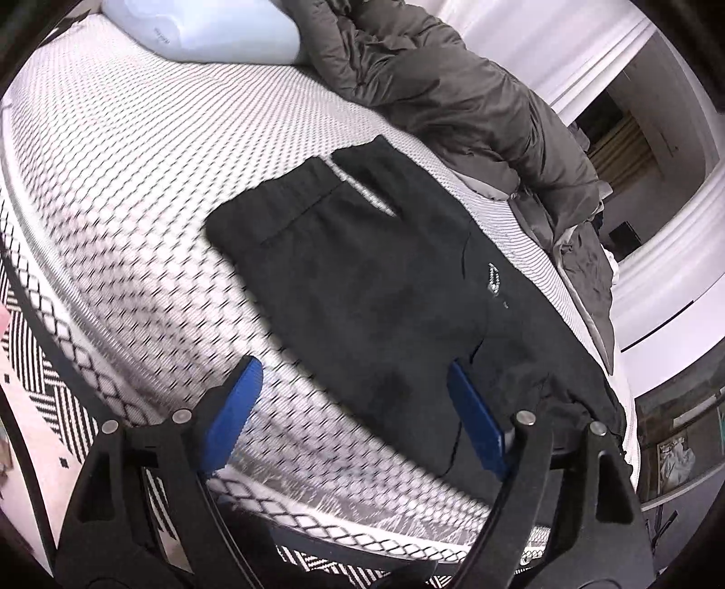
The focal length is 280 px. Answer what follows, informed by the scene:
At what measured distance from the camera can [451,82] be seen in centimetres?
44.3

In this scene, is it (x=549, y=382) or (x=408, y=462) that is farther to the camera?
(x=549, y=382)

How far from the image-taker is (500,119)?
0.526 metres

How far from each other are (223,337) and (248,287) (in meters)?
0.035

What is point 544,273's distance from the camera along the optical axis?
25.03 inches

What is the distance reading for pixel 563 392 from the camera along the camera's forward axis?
1.034 ft

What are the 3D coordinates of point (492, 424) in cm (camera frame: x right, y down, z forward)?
(4.3, 3.9, 7.0)

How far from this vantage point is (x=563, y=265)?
726 millimetres

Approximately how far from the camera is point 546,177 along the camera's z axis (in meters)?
0.708

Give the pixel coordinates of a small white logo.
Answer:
(493, 277)

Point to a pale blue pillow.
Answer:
[204,27]

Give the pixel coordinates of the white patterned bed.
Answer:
(113, 172)

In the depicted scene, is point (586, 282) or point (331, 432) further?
point (586, 282)

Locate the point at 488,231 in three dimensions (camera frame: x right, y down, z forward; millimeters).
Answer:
(286, -135, 525)

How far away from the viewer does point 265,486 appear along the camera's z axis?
0.411ft

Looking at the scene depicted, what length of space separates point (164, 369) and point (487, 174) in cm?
79.5

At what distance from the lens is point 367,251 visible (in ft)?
0.723

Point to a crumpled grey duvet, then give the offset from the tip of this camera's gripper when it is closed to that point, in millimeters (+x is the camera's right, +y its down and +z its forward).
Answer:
[458,94], offset (232, -474, 327)

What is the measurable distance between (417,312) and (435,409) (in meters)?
0.079

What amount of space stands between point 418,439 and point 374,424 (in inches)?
1.38

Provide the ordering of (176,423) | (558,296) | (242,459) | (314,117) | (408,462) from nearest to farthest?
(176,423), (242,459), (408,462), (314,117), (558,296)
